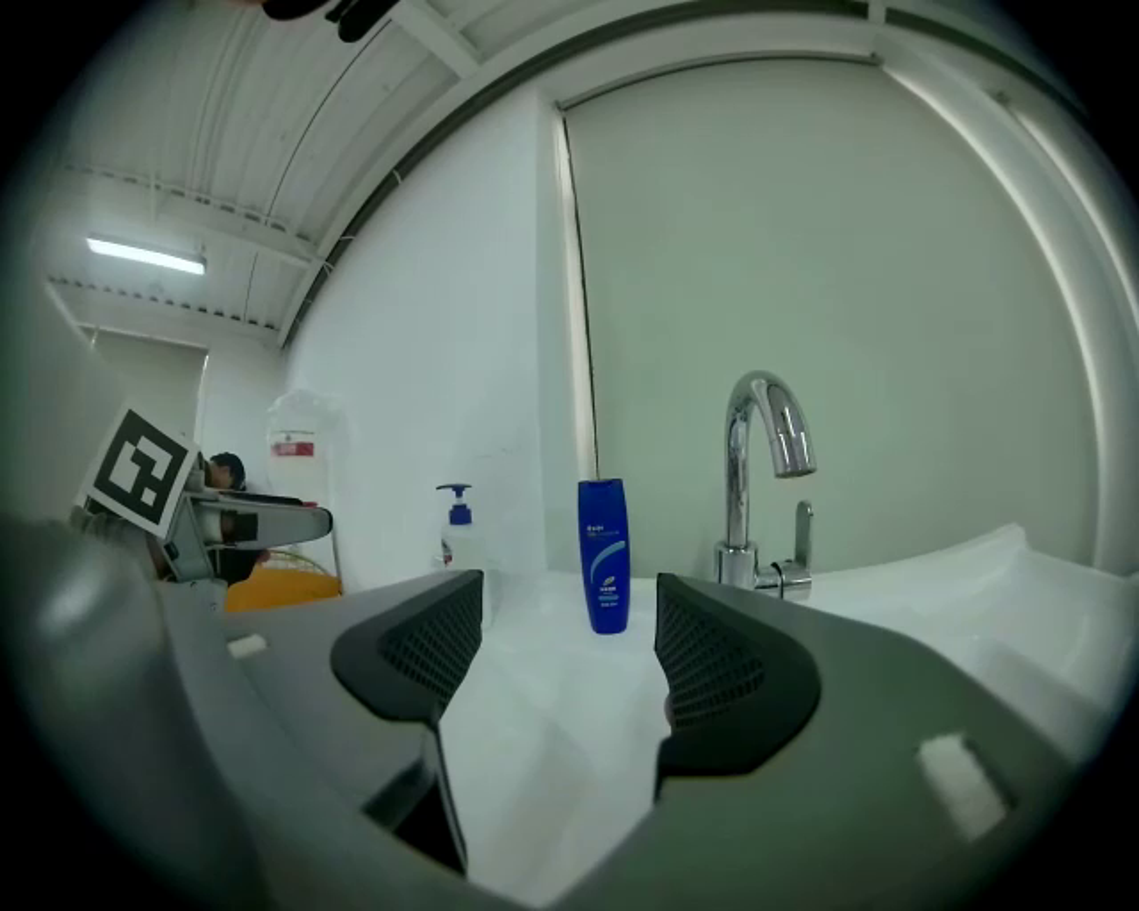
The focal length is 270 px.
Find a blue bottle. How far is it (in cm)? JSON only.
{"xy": [604, 557], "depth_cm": 27.6}
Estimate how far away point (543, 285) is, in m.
0.47
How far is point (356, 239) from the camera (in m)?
1.27
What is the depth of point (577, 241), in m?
0.58
